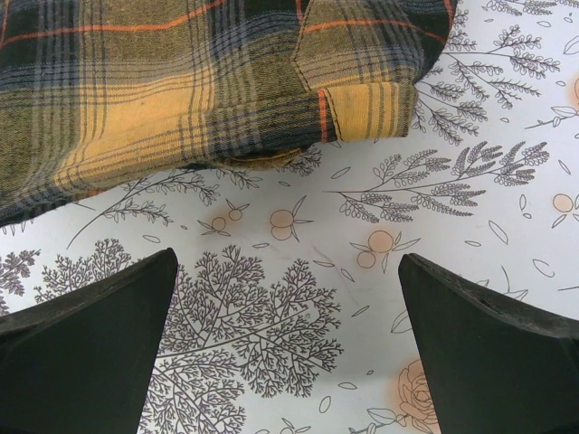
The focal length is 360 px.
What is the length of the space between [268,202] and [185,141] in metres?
0.06

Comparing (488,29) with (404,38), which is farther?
(488,29)

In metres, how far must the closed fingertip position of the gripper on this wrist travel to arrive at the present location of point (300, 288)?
0.02

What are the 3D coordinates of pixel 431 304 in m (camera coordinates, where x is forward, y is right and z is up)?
(0.116, 0.046, -0.029)

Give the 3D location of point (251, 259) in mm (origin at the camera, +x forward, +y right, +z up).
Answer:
(167, -18, -20)

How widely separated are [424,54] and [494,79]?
0.266 ft

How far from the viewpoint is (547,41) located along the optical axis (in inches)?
7.51

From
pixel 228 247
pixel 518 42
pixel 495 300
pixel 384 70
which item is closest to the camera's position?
pixel 495 300

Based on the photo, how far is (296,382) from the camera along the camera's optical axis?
0.504ft

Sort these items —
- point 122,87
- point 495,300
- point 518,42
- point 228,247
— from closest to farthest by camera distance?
point 495,300 < point 122,87 < point 228,247 < point 518,42

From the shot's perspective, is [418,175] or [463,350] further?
[418,175]

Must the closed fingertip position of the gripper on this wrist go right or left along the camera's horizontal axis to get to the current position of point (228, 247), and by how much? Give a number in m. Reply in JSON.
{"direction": "left", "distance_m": 0.028}

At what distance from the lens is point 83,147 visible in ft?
0.43

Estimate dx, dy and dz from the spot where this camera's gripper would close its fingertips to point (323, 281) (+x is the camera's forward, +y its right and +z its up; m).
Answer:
(0.014, 0.017, -0.011)

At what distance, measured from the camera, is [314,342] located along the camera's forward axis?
15.7 centimetres

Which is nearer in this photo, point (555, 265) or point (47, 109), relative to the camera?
point (47, 109)

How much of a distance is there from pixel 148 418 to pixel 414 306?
0.12 metres

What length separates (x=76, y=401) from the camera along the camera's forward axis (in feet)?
0.27

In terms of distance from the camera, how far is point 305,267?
165mm

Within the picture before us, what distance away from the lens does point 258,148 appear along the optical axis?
0.12m

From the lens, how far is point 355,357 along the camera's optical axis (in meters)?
0.15

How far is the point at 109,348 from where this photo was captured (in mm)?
96

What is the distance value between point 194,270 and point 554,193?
176mm

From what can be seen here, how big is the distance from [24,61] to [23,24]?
0.064 ft

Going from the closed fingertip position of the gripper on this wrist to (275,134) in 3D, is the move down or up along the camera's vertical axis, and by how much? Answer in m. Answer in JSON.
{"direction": "up", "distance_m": 0.046}

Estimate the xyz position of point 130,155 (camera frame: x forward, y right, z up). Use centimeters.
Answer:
(12.0, -5.4, 2.0)

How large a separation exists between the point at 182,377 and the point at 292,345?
5.0 cm
